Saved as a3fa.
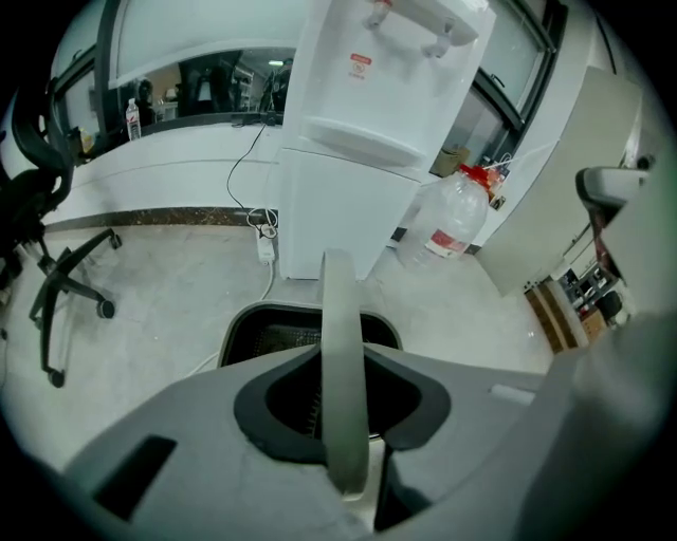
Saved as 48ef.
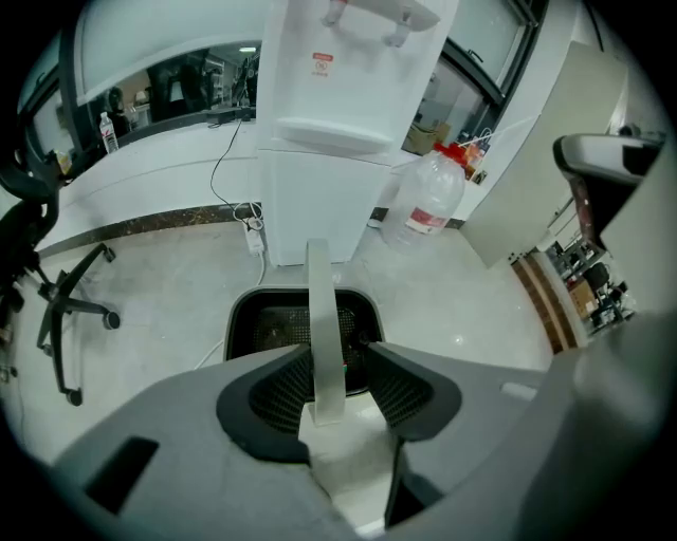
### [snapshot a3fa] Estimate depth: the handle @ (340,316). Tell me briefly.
109 mm from the camera.

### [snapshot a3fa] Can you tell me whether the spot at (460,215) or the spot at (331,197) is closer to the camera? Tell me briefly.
The spot at (331,197), it seems.

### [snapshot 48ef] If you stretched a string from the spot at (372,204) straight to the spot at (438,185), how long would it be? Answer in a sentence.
My estimate is 306 mm.

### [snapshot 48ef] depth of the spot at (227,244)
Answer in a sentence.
I'd say 575 mm.

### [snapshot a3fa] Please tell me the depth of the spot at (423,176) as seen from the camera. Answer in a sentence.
That's 293 mm.

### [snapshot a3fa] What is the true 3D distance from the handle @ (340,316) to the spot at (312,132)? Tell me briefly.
Close to 272 mm.

